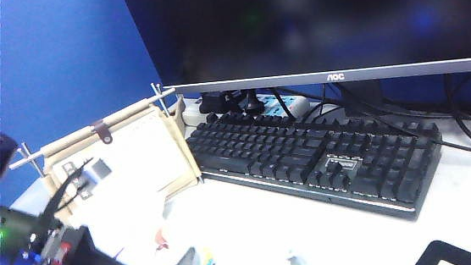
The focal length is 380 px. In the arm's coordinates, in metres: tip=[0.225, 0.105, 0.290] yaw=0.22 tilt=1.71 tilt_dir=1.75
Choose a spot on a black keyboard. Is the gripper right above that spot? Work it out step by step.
Black keyboard: pixel (354, 162)
Spot straight below the gripper: below the picture
Error right in the picture ≈ 0.048 m
Error up in the picture ≈ 0.360 m
Picture right, in the arm's axes = (cos(yaw), sin(yaw)) = (cos(0.22), sin(0.22)) = (0.976, 0.218)
Picture up, in the arm's axes = (-sin(yaw), cos(yaw)) = (-0.218, 0.976)
Move = error right × picture right + error up × picture up = 0.048 × (0.976, 0.218) + 0.360 × (-0.218, 0.976) = (-0.032, 0.362) m
Goal = tip + move = (0.225, 0.105) + (-0.032, 0.362) = (0.193, 0.467) m
Length of the move = √((-0.032)² + 0.362²) = 0.363 m
Lined up (within 0.02 m)? 0.363 ≥ 0.02, so no
